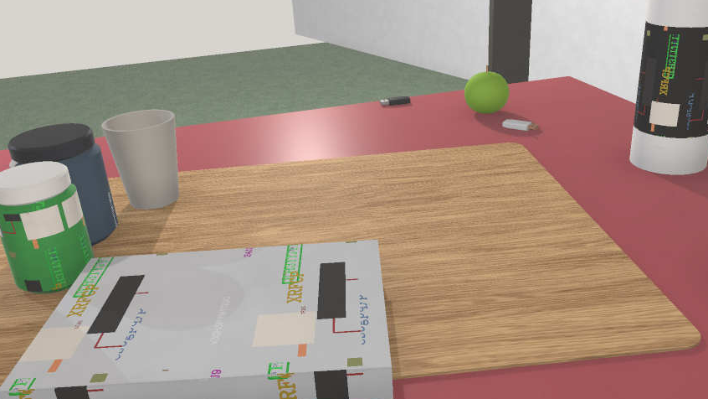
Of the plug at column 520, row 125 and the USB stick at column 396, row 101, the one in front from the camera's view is the plug.
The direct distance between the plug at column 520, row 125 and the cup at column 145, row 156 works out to 0.46 m.
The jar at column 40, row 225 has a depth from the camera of 0.51 m.
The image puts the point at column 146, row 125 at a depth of 0.70 m.
